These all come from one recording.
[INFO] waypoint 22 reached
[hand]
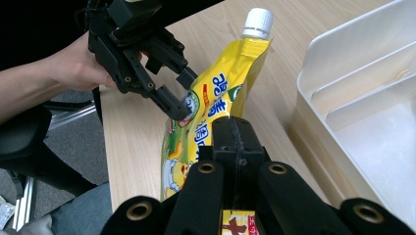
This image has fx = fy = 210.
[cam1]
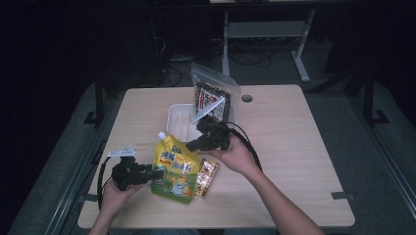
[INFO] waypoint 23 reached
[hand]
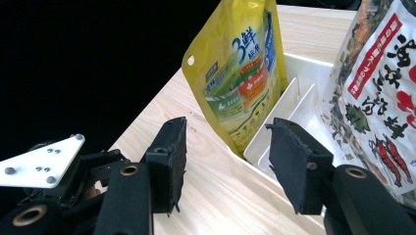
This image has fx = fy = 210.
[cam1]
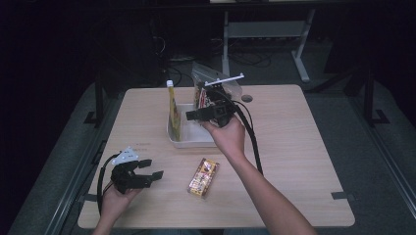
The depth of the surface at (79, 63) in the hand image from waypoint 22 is 252 mm.
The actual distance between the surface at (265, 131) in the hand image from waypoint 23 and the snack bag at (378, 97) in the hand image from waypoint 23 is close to 126 mm.
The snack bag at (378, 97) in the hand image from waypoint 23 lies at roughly 167 mm from the camera.
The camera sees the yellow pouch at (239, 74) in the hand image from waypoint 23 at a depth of 207 mm.
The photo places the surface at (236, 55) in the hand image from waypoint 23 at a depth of 195 mm.
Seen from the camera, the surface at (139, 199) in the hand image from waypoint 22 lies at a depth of 61 mm.
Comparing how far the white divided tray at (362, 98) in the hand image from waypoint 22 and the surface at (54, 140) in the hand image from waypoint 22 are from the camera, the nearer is the white divided tray at (362, 98) in the hand image from waypoint 22.
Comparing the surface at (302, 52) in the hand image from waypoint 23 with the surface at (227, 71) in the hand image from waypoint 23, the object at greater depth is the surface at (302, 52) in the hand image from waypoint 23.
